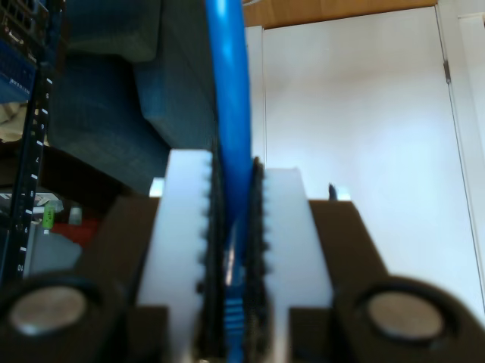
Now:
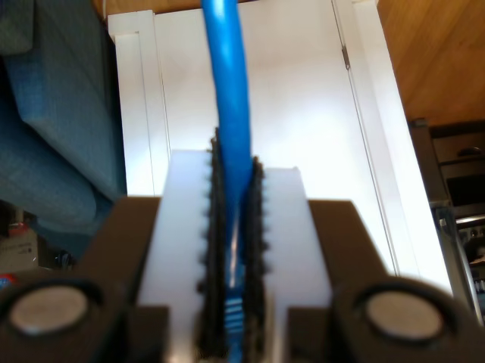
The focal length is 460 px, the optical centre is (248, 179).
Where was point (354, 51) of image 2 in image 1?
[456, 67]
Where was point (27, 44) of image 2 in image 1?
[152, 55]
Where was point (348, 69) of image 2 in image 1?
[448, 83]
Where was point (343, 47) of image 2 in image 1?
[445, 61]
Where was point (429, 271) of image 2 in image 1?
out of view
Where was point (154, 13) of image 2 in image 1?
[264, 28]
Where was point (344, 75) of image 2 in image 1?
[444, 89]
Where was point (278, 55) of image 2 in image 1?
[377, 68]
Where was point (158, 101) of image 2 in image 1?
[259, 108]
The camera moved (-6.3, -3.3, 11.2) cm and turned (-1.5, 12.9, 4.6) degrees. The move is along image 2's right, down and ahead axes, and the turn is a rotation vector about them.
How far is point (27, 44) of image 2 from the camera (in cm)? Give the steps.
In image 1: (152, 55)
Lens distortion: small
Without the rotation = (152, 55) rotated by (1.5, -12.9, -4.6) degrees = (24, 45)
Disparity in x = 24 - 27 = -3 px, too small to triangulate
Estimated depth: about 98.6 cm
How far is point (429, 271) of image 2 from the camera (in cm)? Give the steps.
In image 1: out of view, so can't triangulate
Estimated depth: about 153.9 cm
